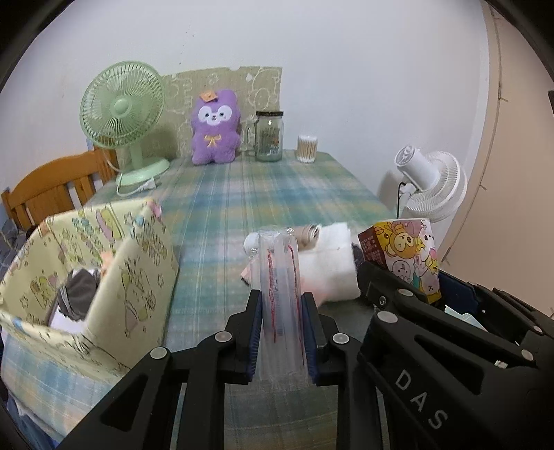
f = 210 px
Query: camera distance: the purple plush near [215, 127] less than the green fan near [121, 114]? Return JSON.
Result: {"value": false}
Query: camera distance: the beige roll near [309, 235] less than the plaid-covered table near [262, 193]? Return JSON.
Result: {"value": true}
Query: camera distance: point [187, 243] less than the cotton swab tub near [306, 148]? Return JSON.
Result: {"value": true}
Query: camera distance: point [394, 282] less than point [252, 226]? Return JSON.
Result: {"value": true}
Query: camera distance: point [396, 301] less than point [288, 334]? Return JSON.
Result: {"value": true}
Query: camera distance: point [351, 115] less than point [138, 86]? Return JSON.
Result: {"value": false}
